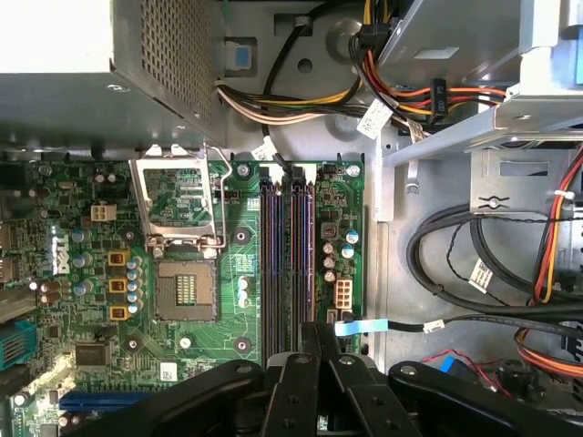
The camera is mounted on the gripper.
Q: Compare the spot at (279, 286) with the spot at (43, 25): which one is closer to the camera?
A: The spot at (43, 25).
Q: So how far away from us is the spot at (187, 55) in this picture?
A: 0.158 m.
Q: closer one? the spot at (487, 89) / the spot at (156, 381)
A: The spot at (487, 89).
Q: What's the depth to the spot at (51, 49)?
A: 0.093 m.
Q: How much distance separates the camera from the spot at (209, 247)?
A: 0.236 m.
